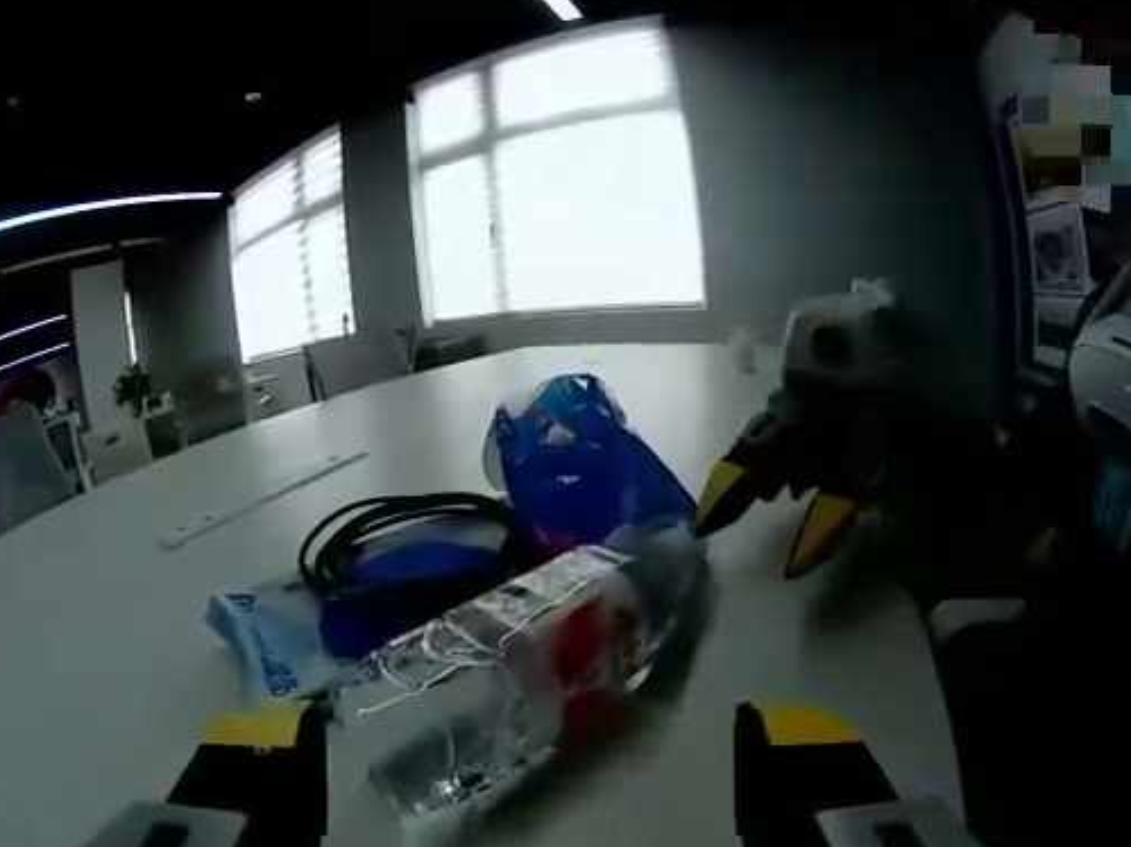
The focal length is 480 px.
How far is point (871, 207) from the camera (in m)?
1.566
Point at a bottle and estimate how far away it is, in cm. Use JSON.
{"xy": [477, 694], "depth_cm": 13.7}
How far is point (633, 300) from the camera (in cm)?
237.8
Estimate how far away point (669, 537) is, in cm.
22.2
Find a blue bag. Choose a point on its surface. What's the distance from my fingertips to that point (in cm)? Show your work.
Where the fingertips would meet: pixel (534, 670), depth ~ 12.4 cm
Blue bag: pixel (583, 478), depth ~ 26.3 cm
Ahead = object depth - fingertip depth = 26.3 - 12.4 = 13.9 cm
Right of the fingertips ~ 2.4 cm
Down from the fingertips ~ -5.4 cm
Distance = sqrt(ahead**2 + right**2 + down**2) = sqrt(13.9**2 + 2.4**2 + (-5.4)**2) = 15.1 cm
